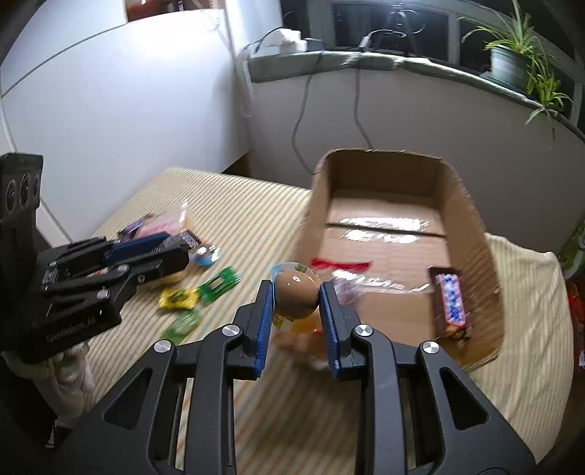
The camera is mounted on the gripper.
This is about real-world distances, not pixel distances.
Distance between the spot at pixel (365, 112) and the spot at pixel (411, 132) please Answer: Roughly 120 millimeters.
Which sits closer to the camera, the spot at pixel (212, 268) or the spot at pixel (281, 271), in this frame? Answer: The spot at pixel (281, 271).
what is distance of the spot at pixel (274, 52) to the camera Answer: Roughly 485 millimeters.
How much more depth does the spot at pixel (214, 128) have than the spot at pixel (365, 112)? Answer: Roughly 105 millimeters.
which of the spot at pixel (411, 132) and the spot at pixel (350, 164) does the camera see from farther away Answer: The spot at pixel (411, 132).
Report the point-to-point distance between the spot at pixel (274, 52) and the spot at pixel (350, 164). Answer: Roughly 468 millimeters.
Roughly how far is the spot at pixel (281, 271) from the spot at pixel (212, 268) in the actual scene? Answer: Roughly 155 millimeters.
